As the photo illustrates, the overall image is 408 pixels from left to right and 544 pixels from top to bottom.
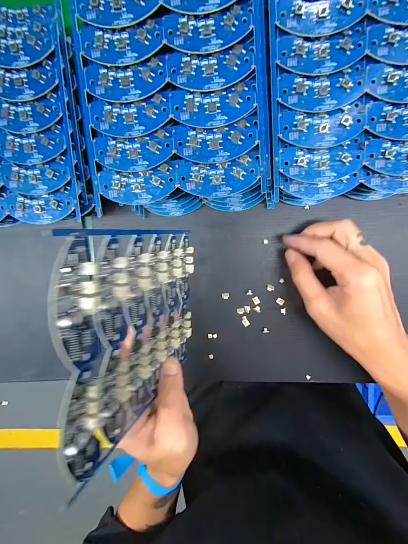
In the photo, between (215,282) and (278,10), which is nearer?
(278,10)

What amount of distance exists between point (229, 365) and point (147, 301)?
0.16 meters

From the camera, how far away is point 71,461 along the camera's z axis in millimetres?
128

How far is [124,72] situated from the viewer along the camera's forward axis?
0.654 ft

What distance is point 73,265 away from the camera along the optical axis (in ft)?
0.38

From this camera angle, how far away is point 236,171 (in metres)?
0.20

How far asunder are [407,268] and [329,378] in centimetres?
15.1

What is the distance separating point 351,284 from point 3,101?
33.1 cm

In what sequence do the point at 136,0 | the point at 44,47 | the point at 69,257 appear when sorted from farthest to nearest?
the point at 44,47 > the point at 136,0 > the point at 69,257

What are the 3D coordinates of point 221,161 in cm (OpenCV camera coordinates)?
(1.4, -8.6, 20.2)

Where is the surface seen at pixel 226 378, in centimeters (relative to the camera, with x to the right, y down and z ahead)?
(2.7, 12.7, 30.9)

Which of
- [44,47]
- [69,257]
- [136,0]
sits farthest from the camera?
[44,47]

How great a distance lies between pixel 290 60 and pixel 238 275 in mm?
191

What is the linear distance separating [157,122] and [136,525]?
41.9cm

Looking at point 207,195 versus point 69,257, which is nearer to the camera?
point 69,257

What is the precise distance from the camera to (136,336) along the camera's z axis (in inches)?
7.03

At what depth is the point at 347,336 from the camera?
221mm

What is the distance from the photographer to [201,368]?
0.31 m

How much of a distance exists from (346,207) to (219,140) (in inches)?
6.37

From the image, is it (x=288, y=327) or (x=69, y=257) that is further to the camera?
(x=288, y=327)

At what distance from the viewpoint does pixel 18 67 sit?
220 mm

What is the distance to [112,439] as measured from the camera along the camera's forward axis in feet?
0.53

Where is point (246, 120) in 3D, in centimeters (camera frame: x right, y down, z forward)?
(3.3, -11.9, 20.3)
